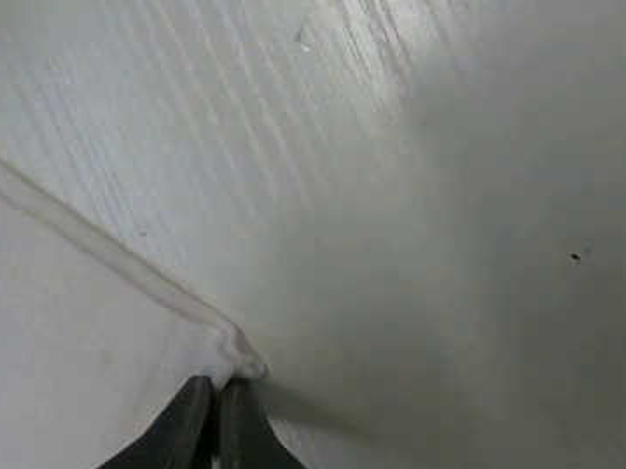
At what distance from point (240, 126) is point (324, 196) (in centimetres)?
2.1

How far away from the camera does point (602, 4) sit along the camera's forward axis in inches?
4.70

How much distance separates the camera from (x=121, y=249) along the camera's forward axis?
14.6 centimetres

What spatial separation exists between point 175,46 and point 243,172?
0.03 metres

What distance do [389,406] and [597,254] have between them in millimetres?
48

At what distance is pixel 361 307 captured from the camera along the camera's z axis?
0.14 meters

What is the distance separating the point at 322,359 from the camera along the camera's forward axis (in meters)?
0.14

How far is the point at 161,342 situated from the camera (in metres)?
0.15

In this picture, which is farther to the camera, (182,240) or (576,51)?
(182,240)

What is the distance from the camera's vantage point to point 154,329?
5.82 inches

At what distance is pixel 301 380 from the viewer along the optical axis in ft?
0.47

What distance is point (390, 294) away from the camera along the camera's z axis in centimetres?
13.5

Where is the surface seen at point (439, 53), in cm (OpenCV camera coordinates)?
(2.2, -3.1, 12.6)

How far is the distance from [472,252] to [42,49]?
9.6cm

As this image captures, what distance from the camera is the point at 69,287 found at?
150 millimetres

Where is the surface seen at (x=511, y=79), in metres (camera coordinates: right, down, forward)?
(0.034, -0.026, 0.124)

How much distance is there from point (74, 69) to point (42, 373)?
7.0 cm

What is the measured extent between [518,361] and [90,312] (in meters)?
0.09

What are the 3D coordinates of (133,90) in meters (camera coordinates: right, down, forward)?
(-0.036, -0.029, 0.139)
